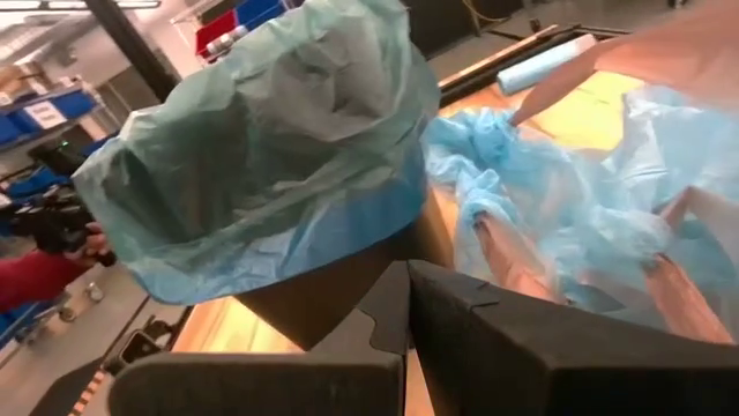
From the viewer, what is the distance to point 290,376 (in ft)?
0.11

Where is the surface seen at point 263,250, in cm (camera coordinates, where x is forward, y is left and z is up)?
(21.2, 6.0, -2.2)

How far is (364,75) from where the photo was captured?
17.4 centimetres

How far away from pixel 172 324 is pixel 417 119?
1.645 ft

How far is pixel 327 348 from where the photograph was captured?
0.05 metres

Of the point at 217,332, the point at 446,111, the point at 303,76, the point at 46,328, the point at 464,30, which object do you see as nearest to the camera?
the point at 303,76

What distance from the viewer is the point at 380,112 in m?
0.18

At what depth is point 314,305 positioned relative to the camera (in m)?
0.27

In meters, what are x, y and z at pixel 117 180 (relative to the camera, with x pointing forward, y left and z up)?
(0.212, 0.145, 0.017)

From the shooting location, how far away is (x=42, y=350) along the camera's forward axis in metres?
3.00

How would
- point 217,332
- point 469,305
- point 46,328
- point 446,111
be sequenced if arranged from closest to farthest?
point 469,305
point 217,332
point 446,111
point 46,328

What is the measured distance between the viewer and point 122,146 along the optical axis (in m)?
0.20

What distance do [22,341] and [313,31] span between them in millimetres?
4356

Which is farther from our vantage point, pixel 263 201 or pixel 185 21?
pixel 185 21

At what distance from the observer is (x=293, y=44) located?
170 mm

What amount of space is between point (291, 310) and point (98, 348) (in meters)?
3.03

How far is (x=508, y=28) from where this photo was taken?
4.05m

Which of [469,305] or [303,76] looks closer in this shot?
[469,305]

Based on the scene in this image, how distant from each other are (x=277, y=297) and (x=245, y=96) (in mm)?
148

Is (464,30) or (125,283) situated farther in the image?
(464,30)

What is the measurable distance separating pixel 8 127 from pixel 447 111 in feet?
13.50

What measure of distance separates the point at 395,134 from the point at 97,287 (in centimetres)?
439.4

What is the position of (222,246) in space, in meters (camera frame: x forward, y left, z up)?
(0.222, 0.089, -0.021)
